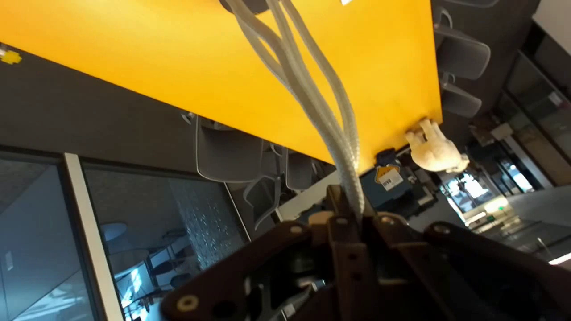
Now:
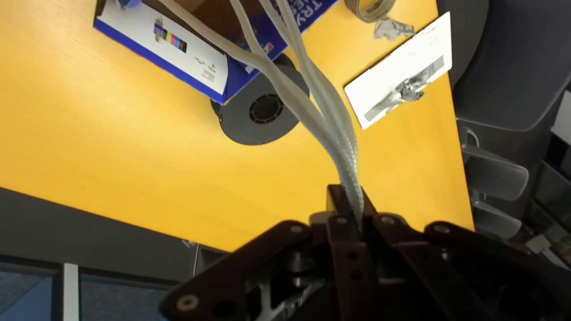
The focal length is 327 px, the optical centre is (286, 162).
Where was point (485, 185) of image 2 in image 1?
[452, 65]
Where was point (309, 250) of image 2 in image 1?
on the gripper
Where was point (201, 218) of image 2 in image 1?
[198, 91]
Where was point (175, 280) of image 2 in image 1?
[169, 169]
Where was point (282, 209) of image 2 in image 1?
[268, 85]
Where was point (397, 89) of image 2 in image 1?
out of view
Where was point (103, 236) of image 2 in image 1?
[96, 127]
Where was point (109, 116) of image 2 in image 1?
out of view
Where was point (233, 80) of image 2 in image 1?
out of view
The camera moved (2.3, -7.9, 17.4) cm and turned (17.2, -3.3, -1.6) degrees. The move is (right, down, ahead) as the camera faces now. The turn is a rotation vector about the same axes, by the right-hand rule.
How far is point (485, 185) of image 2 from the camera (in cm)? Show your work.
In image 1: (452, 65)
Lens distortion: small
Corrected for the turn = (452, 65) rotated by (-17.2, 3.3, 1.6) degrees = (470, 169)
Shift in y = 169 − 185 = -16 px
Pixels from centre = 169 − 162 = 7 px
Depth = (focal length × move down − pixels from centre × move ahead) ÷ shift = (327 × (-7.9) − 7 × 17.4) ÷ (-16) = (-2583.3 − 121.8) ÷ (-16) = -2705.1 ÷ (-16) = 169.1 cm
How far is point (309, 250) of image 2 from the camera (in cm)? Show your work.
In image 1: it moves with the camera, so can't triangulate
Depth ≈ 11.9 cm
